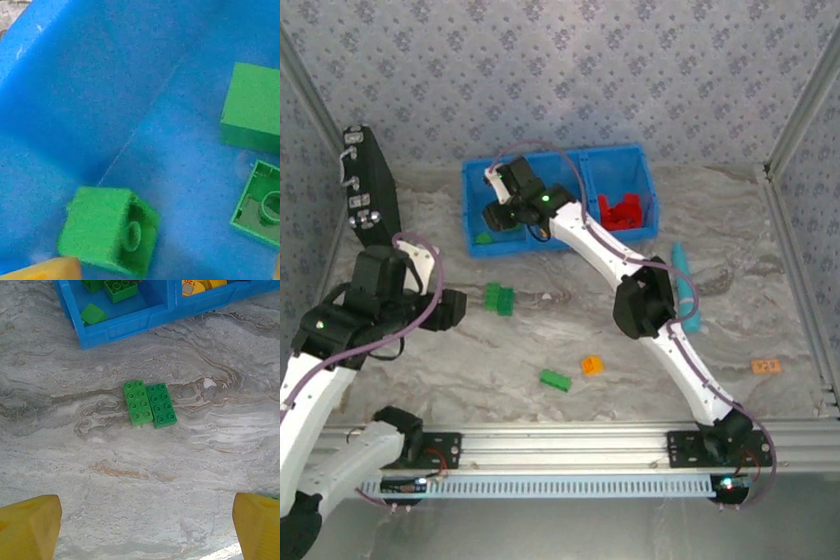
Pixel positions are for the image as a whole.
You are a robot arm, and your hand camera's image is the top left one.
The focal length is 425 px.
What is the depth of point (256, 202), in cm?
19.9
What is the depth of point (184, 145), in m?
0.222
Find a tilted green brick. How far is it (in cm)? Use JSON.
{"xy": [108, 229], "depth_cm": 17.8}
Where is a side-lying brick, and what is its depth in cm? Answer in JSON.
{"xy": [267, 110], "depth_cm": 19.1}
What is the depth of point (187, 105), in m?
0.230
